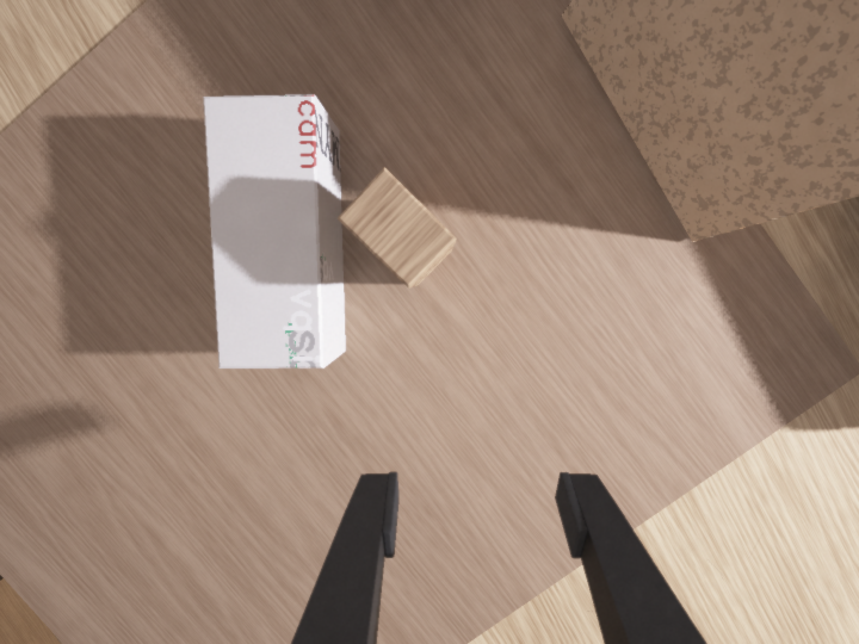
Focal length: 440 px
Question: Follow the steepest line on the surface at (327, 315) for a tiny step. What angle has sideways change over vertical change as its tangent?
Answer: 1 deg.

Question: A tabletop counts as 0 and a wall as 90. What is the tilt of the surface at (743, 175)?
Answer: 75 deg.

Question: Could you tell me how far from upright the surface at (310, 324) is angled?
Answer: 90 deg.

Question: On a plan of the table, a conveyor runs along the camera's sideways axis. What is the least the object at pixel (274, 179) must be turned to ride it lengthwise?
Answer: 90 deg.

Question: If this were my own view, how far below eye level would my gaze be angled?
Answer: 84 deg.

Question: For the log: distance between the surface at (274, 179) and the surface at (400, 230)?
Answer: 53mm.

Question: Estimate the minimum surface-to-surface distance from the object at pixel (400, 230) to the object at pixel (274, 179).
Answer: 12mm.

